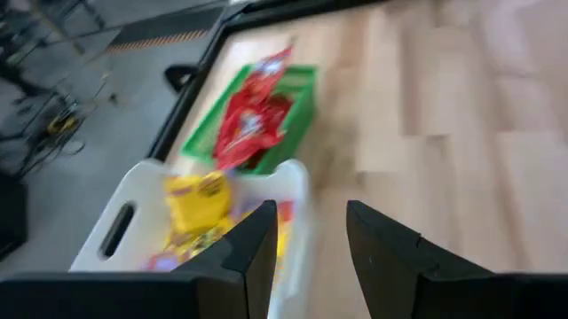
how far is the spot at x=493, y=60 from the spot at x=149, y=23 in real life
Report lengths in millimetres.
Close to 3878 millimetres.
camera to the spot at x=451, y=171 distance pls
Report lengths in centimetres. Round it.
Approximately 27 centimetres.
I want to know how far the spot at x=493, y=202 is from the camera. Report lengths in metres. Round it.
The spot at x=493, y=202 sits about 0.24 metres away.
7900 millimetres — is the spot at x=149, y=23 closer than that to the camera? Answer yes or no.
Yes
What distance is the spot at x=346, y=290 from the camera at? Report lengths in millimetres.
Approximately 239 millimetres.
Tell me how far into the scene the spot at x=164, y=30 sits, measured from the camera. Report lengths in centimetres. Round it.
Its depth is about 310 centimetres.
